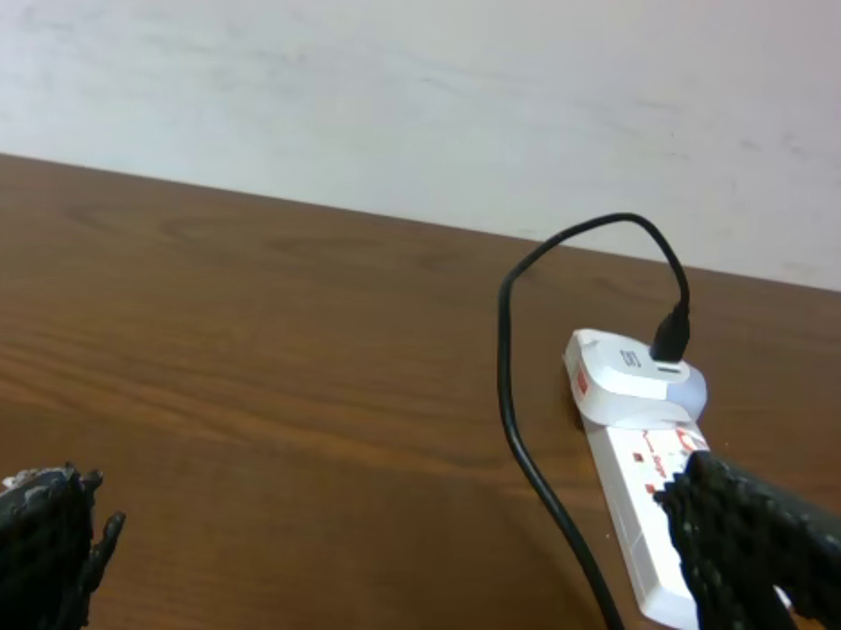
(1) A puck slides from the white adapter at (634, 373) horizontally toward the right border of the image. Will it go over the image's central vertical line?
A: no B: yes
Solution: A
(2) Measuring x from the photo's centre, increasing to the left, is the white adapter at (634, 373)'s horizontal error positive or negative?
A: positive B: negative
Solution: B
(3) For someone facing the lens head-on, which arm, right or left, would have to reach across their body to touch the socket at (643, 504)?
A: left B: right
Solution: B
